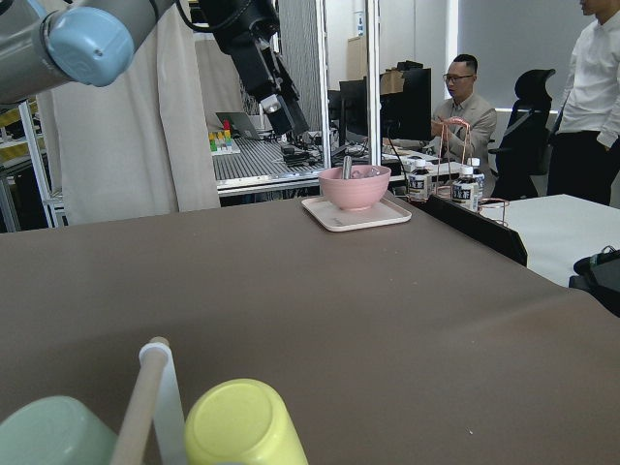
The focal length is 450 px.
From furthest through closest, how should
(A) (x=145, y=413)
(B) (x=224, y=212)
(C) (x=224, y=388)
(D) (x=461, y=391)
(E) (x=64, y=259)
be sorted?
(B) (x=224, y=212) → (E) (x=64, y=259) → (D) (x=461, y=391) → (C) (x=224, y=388) → (A) (x=145, y=413)

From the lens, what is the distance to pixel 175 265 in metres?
0.913

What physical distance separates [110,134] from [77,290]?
1125 mm

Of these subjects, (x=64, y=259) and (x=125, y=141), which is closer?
(x=64, y=259)

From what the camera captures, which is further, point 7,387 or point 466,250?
point 466,250

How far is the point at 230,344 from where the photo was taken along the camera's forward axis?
0.615 metres

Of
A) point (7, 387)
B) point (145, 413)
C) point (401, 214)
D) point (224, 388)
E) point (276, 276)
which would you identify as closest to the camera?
point (145, 413)

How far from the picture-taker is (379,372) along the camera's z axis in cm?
52.9

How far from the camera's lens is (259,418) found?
240mm

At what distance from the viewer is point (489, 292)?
0.703 meters

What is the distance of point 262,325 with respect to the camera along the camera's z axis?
655mm

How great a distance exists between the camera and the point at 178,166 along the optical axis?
1825 mm

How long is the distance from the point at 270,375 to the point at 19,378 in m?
0.328

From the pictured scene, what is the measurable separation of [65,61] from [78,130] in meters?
1.497

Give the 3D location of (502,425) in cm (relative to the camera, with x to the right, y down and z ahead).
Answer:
(18.6, 18.9, 43.5)

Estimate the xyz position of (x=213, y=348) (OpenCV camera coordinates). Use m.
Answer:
(-0.132, 0.159, 0.608)

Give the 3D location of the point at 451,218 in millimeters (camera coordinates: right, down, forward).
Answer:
(321, -29, 1024)

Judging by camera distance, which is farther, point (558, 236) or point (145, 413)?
point (558, 236)

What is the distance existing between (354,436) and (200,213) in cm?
96.8

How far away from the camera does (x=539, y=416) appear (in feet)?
1.454

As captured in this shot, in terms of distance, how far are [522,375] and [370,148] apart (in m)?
0.991

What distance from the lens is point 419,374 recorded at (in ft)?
1.711

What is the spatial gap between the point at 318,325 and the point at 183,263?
402 millimetres
